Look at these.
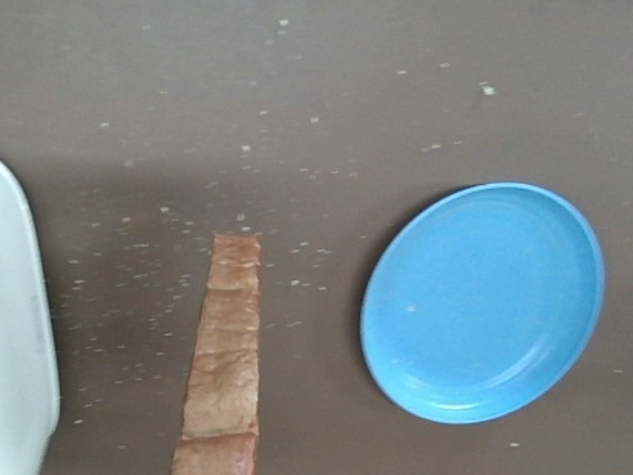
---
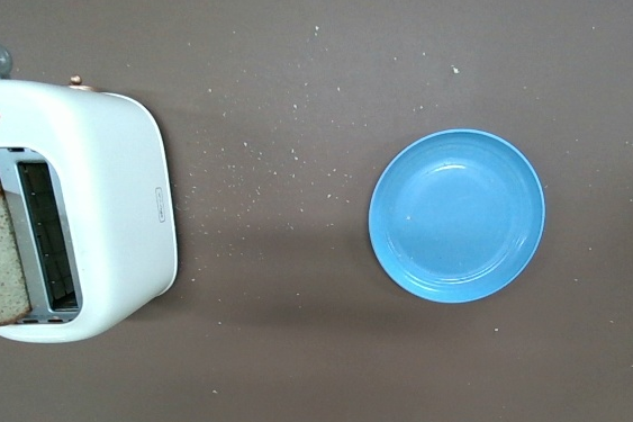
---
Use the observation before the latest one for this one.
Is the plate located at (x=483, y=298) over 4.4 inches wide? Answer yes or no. Yes.
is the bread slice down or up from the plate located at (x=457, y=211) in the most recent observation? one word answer down
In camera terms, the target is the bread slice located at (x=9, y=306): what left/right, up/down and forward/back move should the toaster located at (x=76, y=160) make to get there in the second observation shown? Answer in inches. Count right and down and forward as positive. -2.6, +4.6, +0.6
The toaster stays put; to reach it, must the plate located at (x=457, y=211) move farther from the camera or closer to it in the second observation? closer
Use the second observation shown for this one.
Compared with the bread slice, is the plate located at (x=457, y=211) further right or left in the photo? right
